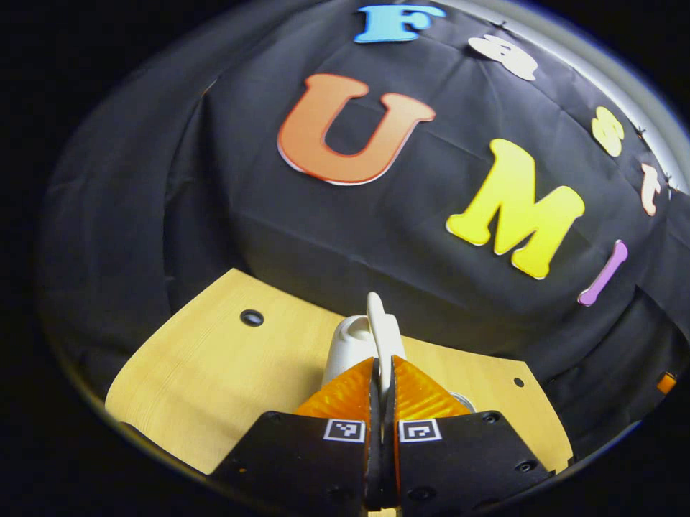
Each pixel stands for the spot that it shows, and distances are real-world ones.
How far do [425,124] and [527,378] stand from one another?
915 mm

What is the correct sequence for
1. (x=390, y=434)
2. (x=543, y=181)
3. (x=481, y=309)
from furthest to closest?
(x=481, y=309)
(x=543, y=181)
(x=390, y=434)

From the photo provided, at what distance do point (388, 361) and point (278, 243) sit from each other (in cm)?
44.4

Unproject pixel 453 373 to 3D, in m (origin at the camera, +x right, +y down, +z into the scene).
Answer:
(0.268, 0.346, 0.473)

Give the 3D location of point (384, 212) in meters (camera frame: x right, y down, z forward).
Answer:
(0.077, -0.107, 0.449)

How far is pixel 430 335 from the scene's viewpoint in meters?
0.56

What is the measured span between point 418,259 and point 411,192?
165mm

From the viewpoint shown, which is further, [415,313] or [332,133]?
[415,313]

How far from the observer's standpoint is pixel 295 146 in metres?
0.42

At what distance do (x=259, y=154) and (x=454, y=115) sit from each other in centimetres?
43.5

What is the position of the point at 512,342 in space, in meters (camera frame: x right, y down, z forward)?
(0.524, 0.316, 0.538)

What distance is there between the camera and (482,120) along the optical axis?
0.34 m

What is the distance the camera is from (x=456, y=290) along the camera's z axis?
1.595 feet

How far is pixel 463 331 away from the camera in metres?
0.54

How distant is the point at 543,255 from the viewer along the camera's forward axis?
415 mm

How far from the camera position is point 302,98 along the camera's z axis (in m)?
0.39

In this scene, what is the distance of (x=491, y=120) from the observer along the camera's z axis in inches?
13.23

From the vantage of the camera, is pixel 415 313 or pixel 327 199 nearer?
pixel 327 199

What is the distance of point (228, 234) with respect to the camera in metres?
0.52

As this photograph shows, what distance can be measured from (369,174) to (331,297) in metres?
0.33

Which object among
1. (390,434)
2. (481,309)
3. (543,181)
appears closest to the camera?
(390,434)

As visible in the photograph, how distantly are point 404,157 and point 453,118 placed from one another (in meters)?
0.16

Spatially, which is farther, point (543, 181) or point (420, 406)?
point (543, 181)
